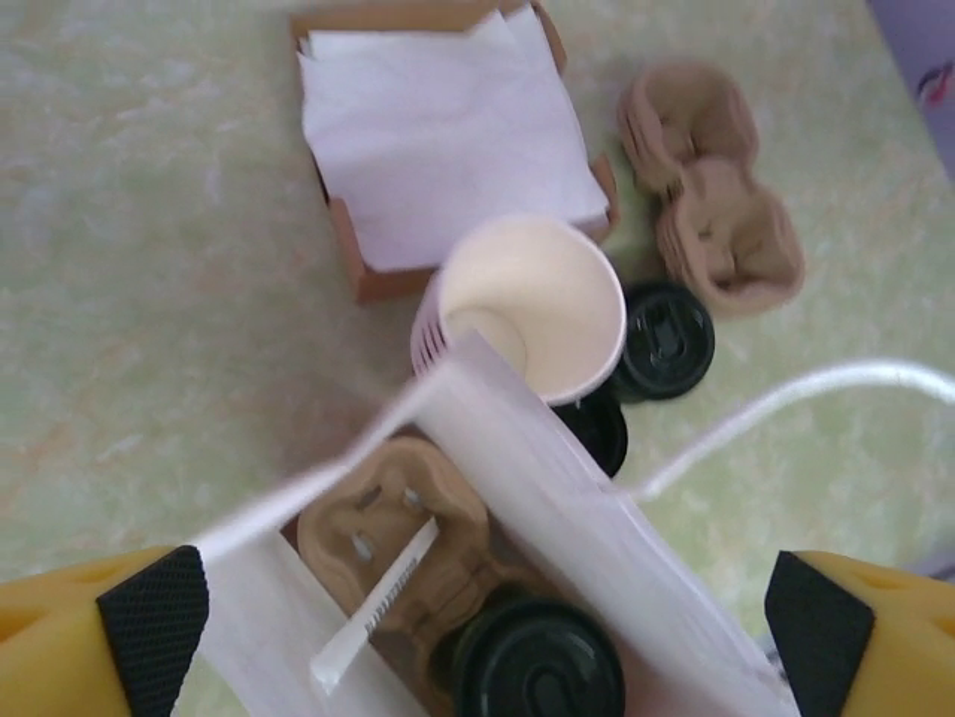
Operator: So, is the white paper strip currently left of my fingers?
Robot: yes
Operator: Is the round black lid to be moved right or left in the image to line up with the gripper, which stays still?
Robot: left
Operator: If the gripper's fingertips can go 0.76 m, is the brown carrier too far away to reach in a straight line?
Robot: no
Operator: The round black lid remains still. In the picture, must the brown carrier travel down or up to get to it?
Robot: down
